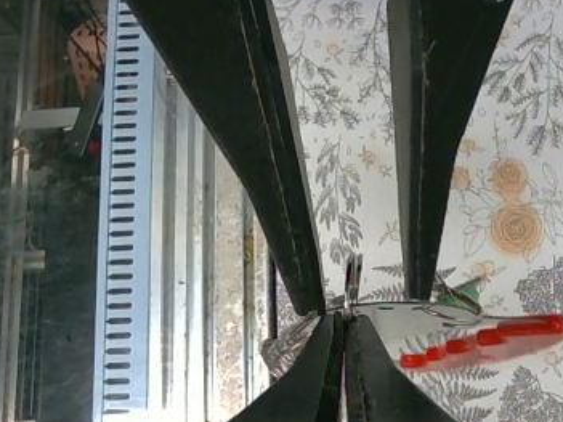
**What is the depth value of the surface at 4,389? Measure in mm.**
474 millimetres.

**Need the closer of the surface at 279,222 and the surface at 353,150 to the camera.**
The surface at 279,222 is closer to the camera.

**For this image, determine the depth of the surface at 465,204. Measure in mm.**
It's roughly 465 millimetres from the lens.

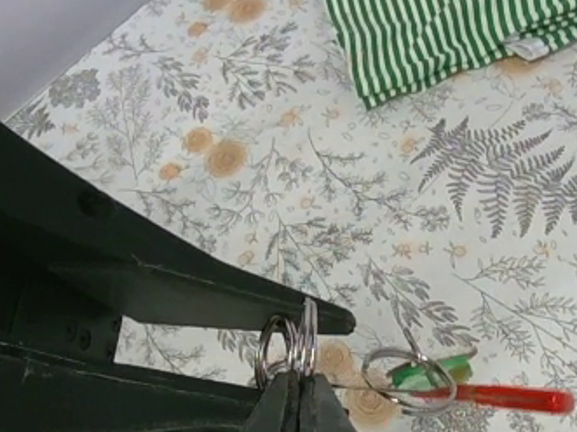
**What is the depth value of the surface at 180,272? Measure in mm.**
174 millimetres.

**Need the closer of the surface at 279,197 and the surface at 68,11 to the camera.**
The surface at 279,197 is closer to the camera.

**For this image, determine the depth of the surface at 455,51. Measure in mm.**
It's roughly 583 millimetres from the lens.

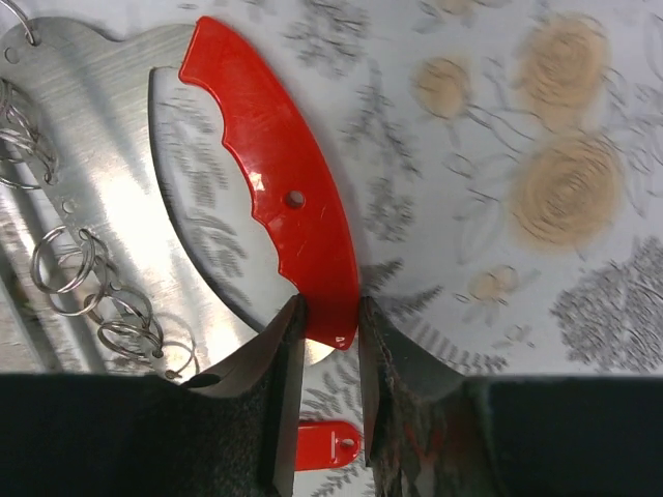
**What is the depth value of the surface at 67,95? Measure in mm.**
125 millimetres.

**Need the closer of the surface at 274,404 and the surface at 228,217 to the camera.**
The surface at 274,404 is closer to the camera.

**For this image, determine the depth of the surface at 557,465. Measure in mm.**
It's roughly 30 millimetres from the lens.

